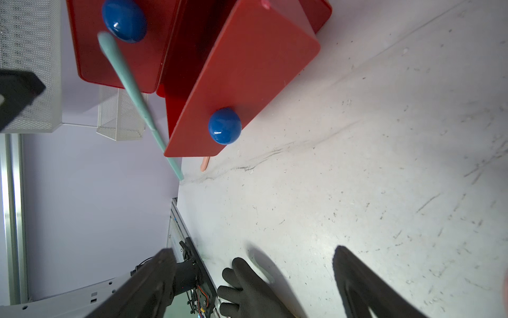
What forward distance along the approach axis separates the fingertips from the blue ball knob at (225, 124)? 8.4 centimeters
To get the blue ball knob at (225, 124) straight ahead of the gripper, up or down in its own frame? up
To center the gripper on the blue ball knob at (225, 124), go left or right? left
